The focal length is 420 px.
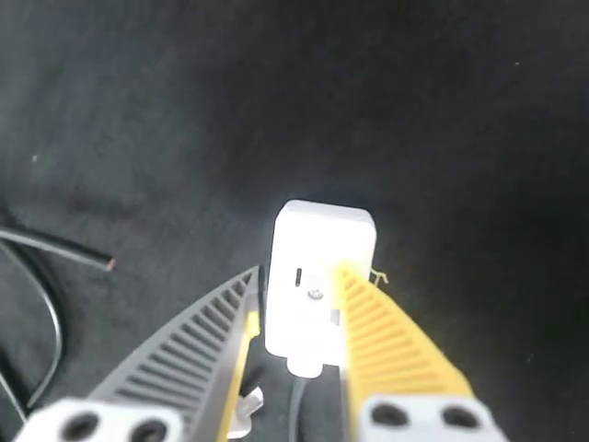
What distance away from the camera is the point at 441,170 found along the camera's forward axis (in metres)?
0.13

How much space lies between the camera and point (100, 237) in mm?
146

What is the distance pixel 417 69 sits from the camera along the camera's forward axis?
4.74 inches

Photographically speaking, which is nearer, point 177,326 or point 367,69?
point 177,326

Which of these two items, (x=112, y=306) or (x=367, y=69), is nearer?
(x=367, y=69)

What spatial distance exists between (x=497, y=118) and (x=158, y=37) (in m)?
0.10

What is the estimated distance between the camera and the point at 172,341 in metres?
0.09

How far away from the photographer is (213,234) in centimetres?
14.2

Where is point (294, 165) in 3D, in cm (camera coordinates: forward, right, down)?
(13.2, 0.3, -1.6)

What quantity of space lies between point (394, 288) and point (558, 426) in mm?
83

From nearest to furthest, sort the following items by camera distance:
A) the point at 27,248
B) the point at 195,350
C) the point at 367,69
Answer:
the point at 195,350
the point at 367,69
the point at 27,248

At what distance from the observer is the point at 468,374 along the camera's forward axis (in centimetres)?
15.0

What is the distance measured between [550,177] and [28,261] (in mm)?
176

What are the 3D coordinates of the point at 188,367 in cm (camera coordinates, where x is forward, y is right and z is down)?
(8.7, -2.0, 3.2)

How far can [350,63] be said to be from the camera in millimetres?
121

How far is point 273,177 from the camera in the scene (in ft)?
0.44

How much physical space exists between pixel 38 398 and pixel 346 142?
0.529 feet

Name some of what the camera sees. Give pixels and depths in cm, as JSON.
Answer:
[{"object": "black counter", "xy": [460, 110], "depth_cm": 12.3}, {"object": "white block", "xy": [317, 236], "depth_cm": 12.0}]
